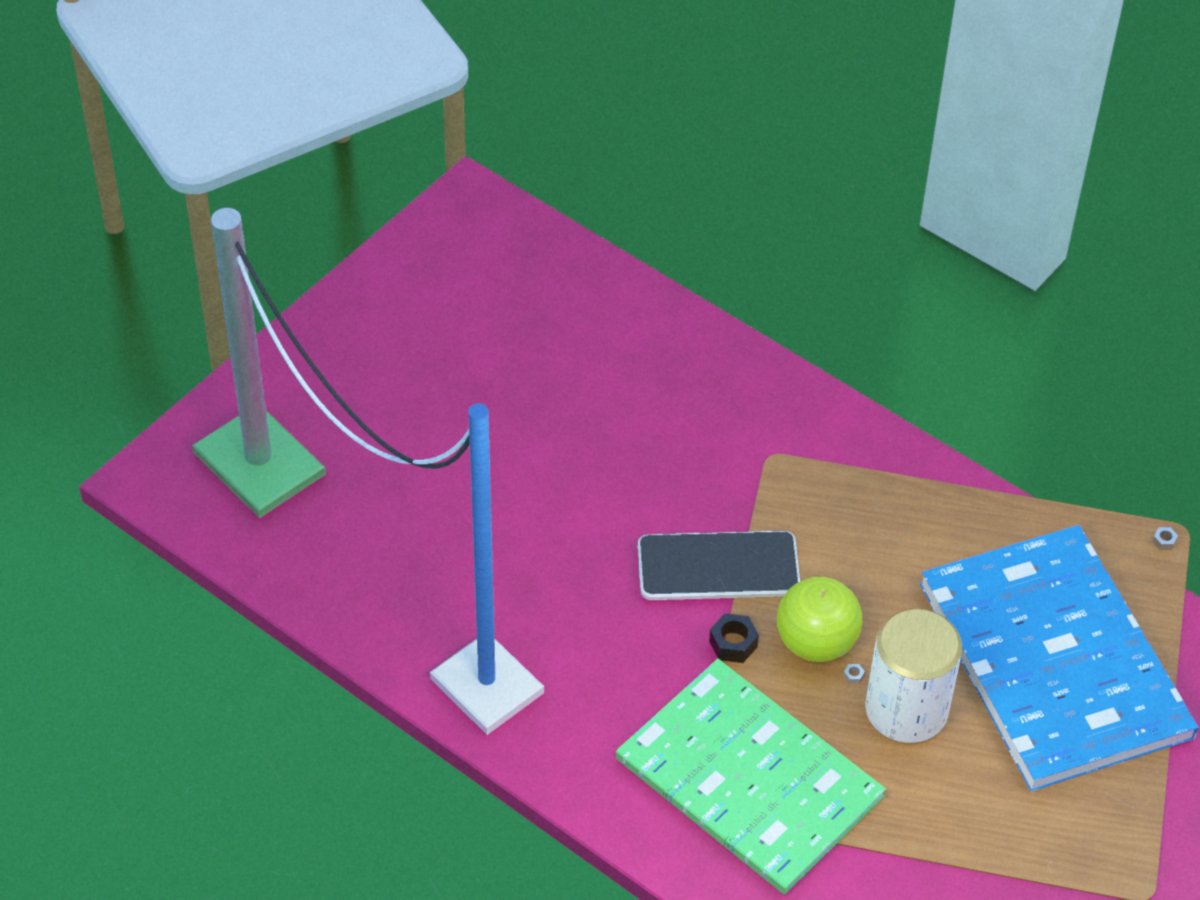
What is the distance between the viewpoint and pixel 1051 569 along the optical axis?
98.44 inches

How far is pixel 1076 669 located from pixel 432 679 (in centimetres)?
57.7

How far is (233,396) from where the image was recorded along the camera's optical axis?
2640 millimetres

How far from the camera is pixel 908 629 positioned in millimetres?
2347

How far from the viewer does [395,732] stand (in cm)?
351.5

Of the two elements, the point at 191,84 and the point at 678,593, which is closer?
the point at 678,593

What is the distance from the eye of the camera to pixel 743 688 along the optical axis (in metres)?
2.423

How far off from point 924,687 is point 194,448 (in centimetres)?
74.1

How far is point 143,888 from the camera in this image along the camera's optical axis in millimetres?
3369

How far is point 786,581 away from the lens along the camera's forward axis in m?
2.501

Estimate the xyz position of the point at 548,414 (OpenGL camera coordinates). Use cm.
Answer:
(-5.0, 3.4, -263.2)

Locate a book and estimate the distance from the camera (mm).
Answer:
[1058, 658], 2440 mm

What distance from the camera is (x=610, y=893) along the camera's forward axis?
3.375 m

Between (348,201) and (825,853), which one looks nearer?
(825,853)

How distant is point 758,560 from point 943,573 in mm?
170

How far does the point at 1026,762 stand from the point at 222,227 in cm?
83.6

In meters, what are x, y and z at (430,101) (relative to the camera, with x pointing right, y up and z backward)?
(-0.225, 0.463, -3.607)

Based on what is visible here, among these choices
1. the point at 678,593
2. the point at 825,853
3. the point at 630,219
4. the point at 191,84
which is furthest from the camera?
the point at 630,219
